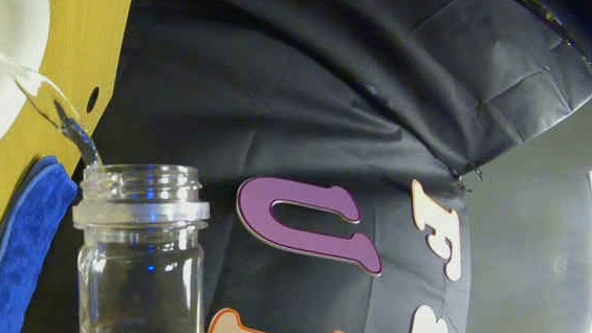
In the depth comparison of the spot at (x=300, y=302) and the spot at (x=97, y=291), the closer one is the spot at (x=97, y=291).
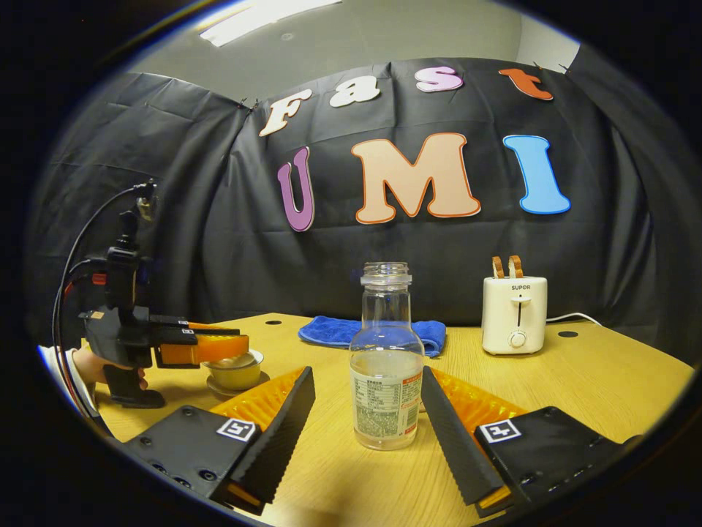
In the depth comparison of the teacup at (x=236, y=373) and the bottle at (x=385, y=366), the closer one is the bottle.
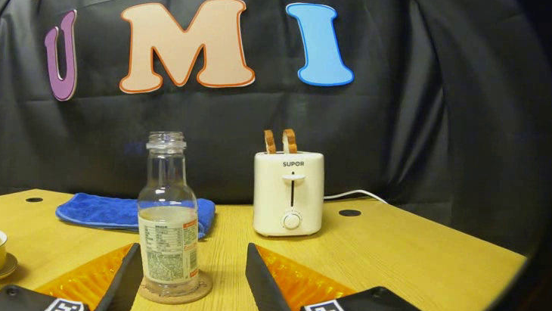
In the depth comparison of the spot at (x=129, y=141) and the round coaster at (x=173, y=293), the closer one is the round coaster at (x=173, y=293).
